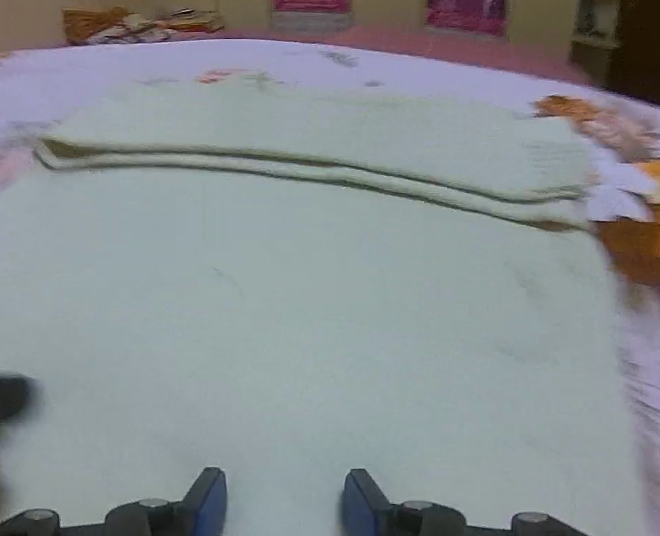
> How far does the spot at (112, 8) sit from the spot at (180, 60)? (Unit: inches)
Just about 71.6 inches.
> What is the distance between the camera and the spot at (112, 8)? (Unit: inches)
Depth: 76.2 inches.
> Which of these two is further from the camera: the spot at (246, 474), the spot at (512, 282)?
The spot at (512, 282) is deeper.
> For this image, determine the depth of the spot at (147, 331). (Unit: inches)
8.1 inches or so.
